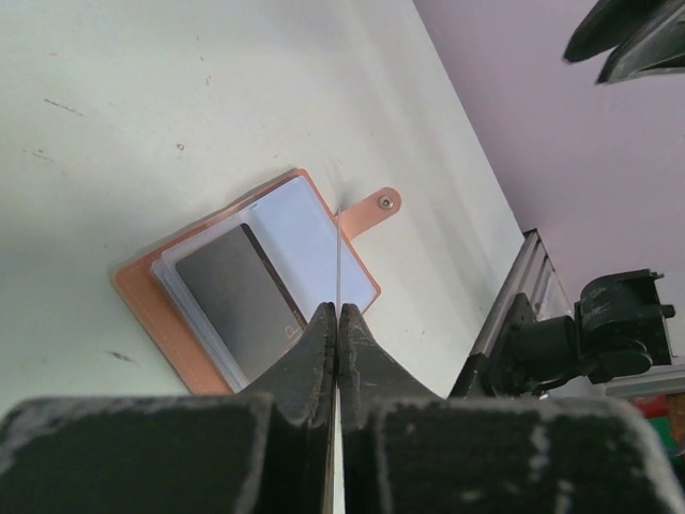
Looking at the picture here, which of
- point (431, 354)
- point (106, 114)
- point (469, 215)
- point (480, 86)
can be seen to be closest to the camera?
point (106, 114)

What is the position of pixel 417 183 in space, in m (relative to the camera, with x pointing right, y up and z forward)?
(0.076, 0.074, 0.462)

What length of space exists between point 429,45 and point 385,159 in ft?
1.011

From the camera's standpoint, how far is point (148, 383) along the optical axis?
0.192m

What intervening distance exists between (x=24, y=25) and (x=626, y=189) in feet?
2.387

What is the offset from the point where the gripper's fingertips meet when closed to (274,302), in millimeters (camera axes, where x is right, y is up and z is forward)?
(-35, -6, 97)

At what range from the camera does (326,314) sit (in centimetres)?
13.2

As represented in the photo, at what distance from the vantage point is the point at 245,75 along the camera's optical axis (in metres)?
0.307

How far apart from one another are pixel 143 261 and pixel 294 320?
0.281 feet

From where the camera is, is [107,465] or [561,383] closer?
[107,465]

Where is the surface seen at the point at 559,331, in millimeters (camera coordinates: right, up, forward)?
(216, -74, 456)

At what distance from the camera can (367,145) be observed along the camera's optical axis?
40.7 cm

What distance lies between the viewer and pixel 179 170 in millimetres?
240

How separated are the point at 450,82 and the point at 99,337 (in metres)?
0.609

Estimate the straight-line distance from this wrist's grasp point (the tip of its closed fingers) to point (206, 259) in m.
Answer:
0.098

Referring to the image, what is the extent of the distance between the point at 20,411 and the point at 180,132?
0.237m

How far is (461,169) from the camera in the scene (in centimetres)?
57.8

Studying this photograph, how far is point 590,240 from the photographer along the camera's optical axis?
0.719 m

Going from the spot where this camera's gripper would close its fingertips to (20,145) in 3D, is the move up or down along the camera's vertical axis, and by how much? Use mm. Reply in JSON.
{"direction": "up", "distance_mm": 63}

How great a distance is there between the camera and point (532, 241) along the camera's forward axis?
71.7 centimetres

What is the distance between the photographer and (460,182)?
0.558m

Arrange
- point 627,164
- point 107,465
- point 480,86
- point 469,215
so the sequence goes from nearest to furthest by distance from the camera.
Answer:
point 107,465 < point 469,215 < point 627,164 < point 480,86

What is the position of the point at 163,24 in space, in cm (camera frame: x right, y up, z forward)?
(-10.4, 13.5, 26.5)

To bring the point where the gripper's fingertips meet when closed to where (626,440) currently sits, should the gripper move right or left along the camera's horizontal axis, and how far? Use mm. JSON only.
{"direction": "right", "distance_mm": 21}

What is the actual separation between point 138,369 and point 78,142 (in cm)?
10.3

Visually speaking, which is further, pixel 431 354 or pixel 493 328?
pixel 493 328

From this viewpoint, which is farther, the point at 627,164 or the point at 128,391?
the point at 627,164
